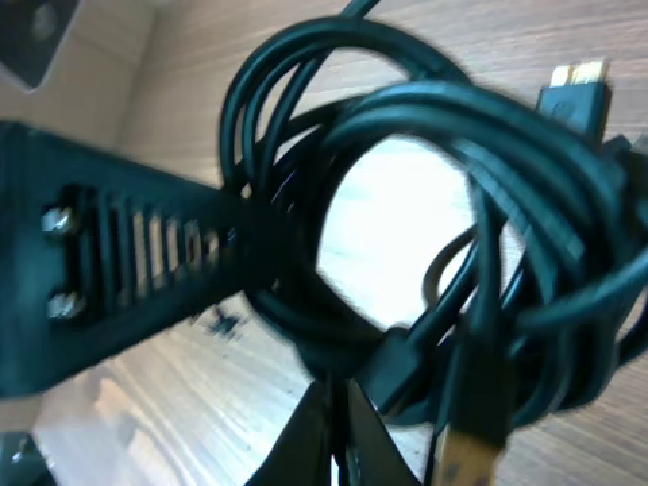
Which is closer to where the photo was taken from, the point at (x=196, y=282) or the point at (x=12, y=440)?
the point at (x=196, y=282)
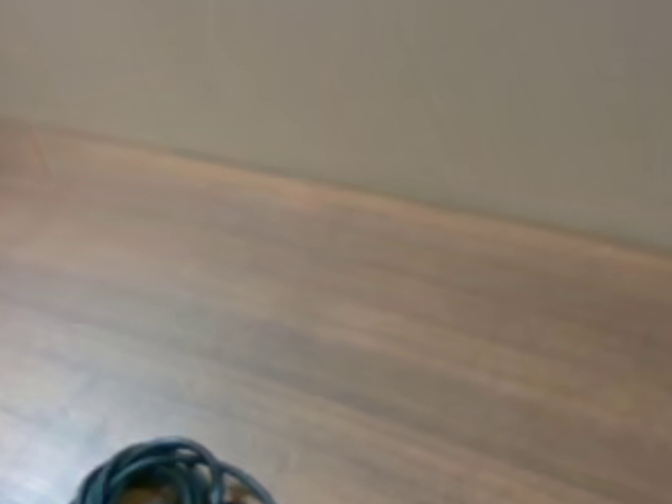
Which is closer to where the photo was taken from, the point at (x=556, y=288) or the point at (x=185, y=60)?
the point at (x=556, y=288)
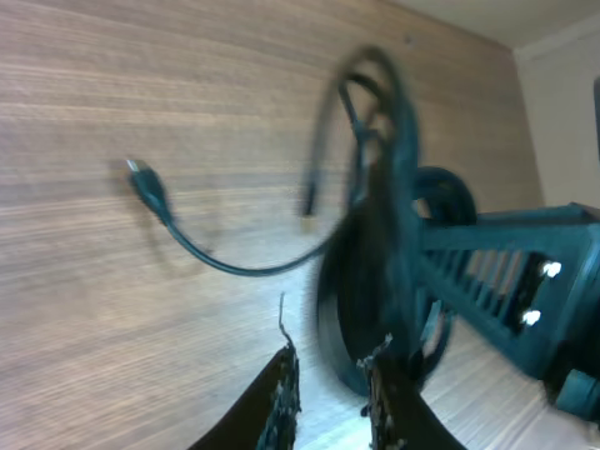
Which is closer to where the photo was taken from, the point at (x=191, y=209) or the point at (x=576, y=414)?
the point at (x=576, y=414)
